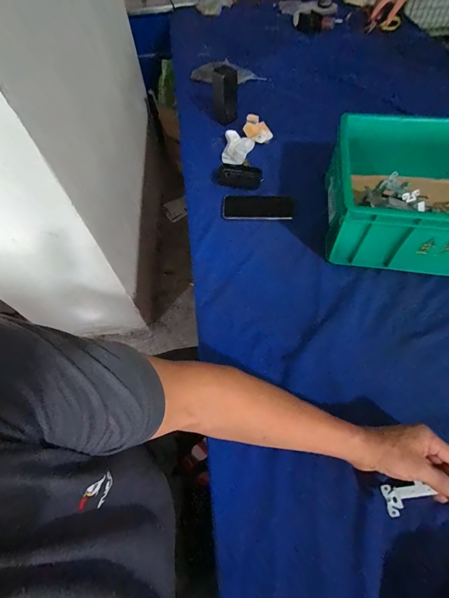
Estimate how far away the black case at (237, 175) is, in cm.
72.1
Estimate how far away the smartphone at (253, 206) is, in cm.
68.1
